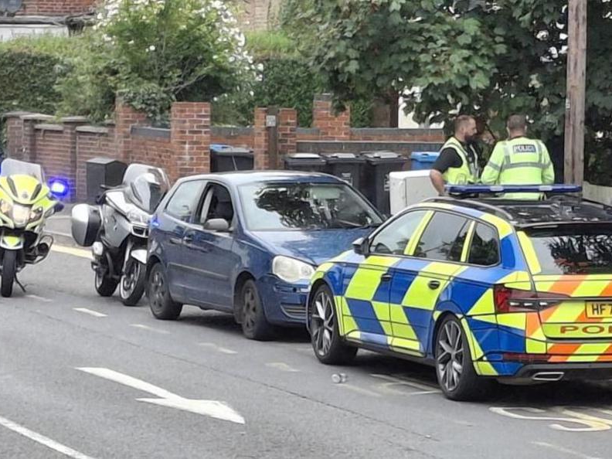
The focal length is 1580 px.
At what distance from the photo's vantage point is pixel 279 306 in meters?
13.7

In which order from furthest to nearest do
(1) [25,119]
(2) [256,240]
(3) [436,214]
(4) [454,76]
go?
(1) [25,119], (4) [454,76], (2) [256,240], (3) [436,214]

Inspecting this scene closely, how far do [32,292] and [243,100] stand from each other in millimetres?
12207

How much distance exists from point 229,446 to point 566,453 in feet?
6.37

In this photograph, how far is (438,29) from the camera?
56.0 ft

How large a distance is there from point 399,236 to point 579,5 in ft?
13.8

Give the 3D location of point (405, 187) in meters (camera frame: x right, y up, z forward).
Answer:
(1.17, 0.50, 18.57)

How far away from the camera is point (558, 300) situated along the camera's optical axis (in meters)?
10.2

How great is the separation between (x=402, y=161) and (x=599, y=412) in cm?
1468

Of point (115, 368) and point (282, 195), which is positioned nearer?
point (115, 368)

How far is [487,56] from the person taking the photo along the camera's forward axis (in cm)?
1711

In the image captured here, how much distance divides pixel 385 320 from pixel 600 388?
166cm

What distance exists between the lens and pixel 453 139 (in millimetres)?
15389

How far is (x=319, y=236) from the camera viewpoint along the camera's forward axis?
1439cm

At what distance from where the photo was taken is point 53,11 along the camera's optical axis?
42.1 metres

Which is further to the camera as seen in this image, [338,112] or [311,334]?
[338,112]

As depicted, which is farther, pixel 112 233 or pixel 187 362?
pixel 112 233

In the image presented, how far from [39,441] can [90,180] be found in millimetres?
19509

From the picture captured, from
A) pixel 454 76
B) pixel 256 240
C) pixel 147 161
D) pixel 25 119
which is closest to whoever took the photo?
pixel 256 240

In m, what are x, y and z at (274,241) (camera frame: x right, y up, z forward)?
(-0.28, -0.11, 14.08)

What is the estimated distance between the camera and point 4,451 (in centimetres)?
906

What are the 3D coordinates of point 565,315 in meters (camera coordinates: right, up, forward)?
(1.68, -0.56, 10.18)

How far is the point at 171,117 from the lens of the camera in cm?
2710
